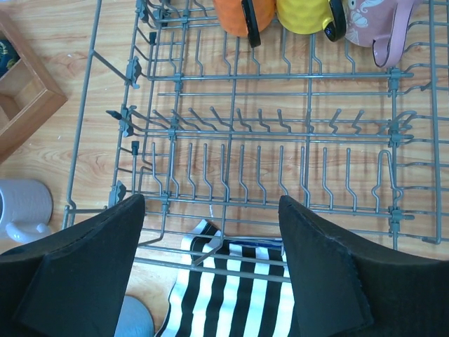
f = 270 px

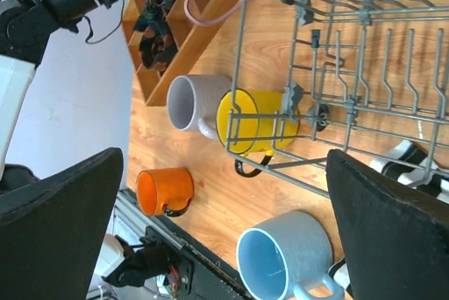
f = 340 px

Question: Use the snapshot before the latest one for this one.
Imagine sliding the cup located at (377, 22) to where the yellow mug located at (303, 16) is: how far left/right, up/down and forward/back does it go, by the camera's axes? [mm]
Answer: Left by 77 mm, then up by 25 mm, then forward by 34 mm.

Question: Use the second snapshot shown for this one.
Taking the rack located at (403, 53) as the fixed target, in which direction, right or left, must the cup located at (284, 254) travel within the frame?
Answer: Right.

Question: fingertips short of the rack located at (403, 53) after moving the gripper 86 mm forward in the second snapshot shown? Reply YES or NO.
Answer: YES.

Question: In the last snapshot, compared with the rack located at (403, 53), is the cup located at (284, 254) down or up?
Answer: Down.

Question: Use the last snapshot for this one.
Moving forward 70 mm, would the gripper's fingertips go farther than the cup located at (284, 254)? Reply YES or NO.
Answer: YES.

